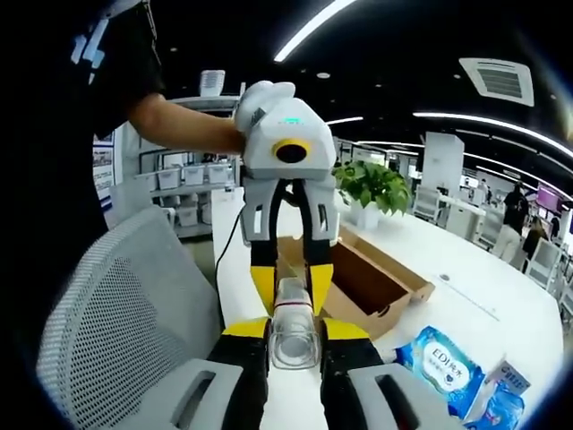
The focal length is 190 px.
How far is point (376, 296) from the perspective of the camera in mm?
332

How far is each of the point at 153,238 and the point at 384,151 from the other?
6.21 m

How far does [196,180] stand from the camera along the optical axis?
2085mm

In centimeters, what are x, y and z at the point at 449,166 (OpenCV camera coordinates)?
(443.8, -183.5, 385.0)

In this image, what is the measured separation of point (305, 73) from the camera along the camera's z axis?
8.271ft

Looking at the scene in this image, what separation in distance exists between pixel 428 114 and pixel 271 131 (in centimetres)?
476.8

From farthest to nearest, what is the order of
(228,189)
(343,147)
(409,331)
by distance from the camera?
1. (343,147)
2. (228,189)
3. (409,331)

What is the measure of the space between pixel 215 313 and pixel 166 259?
14.8 cm

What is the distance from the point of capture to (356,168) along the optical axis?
69.4 cm

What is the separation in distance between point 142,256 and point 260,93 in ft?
0.73

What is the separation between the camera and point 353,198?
2.559 feet

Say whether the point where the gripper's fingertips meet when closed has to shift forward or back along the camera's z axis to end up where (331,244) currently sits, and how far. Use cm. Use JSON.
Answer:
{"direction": "forward", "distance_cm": 4.2}

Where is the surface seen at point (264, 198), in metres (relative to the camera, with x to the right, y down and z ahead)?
(-0.027, -0.029, 0.169)

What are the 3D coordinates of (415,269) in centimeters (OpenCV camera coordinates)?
(37.8, 12.2, 49.8)

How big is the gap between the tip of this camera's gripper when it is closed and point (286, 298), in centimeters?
2.1

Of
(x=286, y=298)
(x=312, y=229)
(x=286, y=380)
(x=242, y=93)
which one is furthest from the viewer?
(x=242, y=93)

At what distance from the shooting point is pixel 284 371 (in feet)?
0.73

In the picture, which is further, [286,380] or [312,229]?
[286,380]

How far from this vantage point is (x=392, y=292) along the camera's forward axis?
11.74 inches

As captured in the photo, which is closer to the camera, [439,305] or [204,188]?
[439,305]

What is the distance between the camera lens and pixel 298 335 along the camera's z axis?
3.49 inches

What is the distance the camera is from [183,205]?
2.44 m

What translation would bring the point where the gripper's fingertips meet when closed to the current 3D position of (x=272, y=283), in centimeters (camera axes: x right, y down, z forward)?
(-3.0, -1.0, 2.7)

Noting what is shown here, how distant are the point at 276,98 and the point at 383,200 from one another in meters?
0.68

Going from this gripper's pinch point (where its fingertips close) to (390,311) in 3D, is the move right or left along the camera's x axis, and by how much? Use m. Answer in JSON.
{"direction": "right", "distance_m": 0.135}

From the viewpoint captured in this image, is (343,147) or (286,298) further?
(343,147)

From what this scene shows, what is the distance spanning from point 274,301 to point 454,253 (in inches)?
33.24
